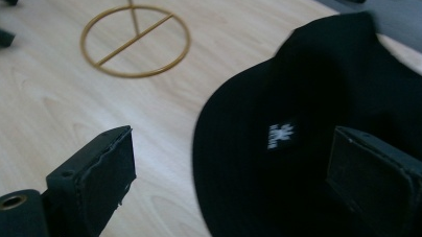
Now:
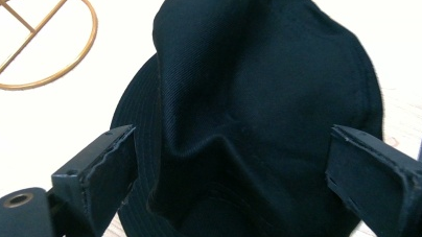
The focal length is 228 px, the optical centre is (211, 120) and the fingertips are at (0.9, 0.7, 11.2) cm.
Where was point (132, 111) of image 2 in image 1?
[220, 110]
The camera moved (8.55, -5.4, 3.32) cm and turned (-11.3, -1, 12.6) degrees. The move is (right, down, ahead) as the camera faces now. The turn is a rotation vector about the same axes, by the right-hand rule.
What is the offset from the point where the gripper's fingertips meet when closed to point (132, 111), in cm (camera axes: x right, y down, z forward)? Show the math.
Match in image 1: (220, 110)
Lens distortion: small
Without the rotation = (220, 110) rotated by (11.3, 1, -12.6) degrees = (217, 62)
Parallax in x = 217 − 132 = 85 px
Pixels from centre = 217 − 211 = 6 px
Depth = (focal length × move right − pixels from centre × move ahead) ÷ parallax = (228 × 8.55 − 6 × 3.32) ÷ 85 = (1949.4 − 19.92) ÷ 85 = 1929.48 ÷ 85 = 22.7 cm
Right of the camera ≈ -8.0 cm
Down from the camera ≈ -1.0 cm
Offset = (right, down, depth) − fingertips = (-8.0, -1.0, 22.7) − (0.9, 0.7, 11.2) = (-8.9, -1.7, 11.5) cm
Between the fingers? no
